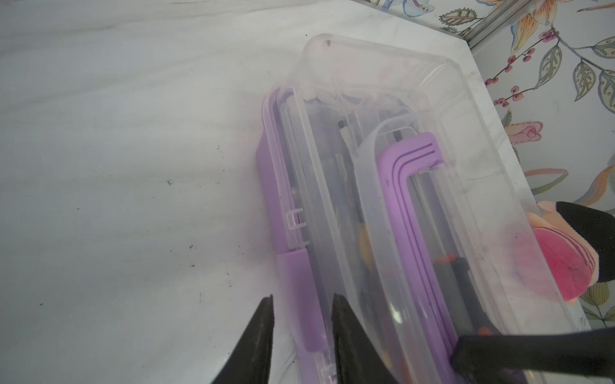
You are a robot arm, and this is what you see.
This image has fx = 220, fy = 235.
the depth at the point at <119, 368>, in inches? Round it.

5 inches

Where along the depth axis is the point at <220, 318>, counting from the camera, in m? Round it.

0.17 meters

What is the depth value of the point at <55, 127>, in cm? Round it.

16 centimeters

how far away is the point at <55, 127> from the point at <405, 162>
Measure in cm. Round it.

24 centimeters

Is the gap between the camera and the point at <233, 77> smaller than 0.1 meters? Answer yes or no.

No

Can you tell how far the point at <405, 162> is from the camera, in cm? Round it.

11 centimeters

